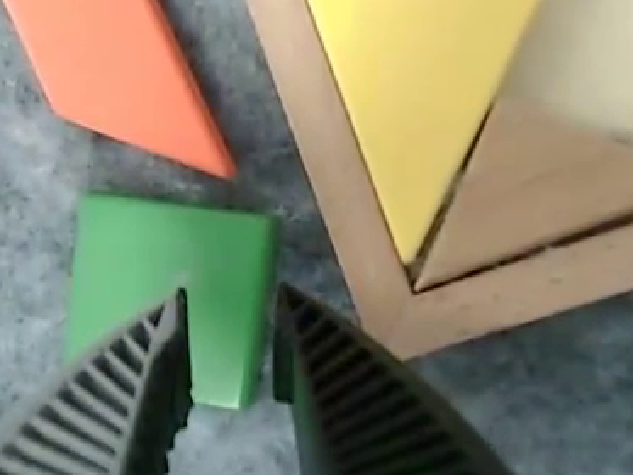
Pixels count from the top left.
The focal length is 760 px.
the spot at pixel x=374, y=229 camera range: 13.1 cm
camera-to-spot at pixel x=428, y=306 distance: 13.1 cm
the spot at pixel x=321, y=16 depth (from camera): 12.9 cm
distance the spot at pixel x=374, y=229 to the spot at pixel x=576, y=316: 3.9 cm
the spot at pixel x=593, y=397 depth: 13.9 cm
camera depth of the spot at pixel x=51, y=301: 14.9 cm
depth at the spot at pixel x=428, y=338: 13.2 cm
